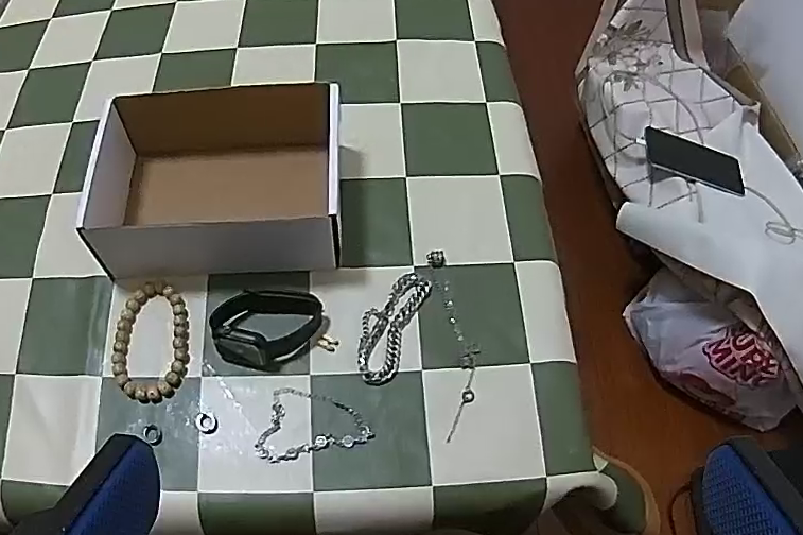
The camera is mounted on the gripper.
If the robot clears objects from right to left in the image, which does it pick first, the phone or the black smartwatch? Answer: The phone.
If a box is put right beside the black smartwatch on its right-hand side in the picture, is it horizontally closer to the phone than the black smartwatch is? Answer: Yes.
In a coordinate system for this image where y increases upward, would the black smartwatch get a higher y value than the phone? Answer: No.
